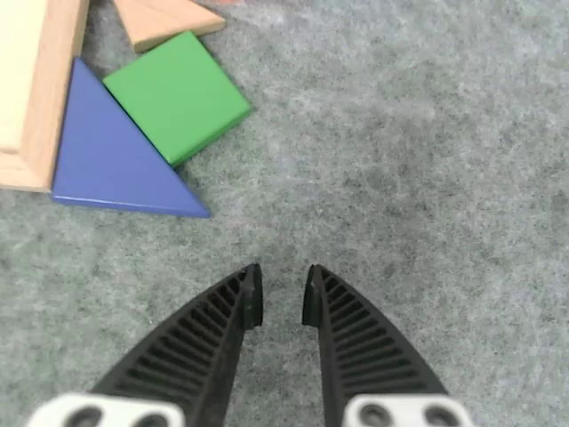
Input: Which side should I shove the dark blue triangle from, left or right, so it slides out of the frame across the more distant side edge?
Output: left
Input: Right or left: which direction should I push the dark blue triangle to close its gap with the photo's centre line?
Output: right
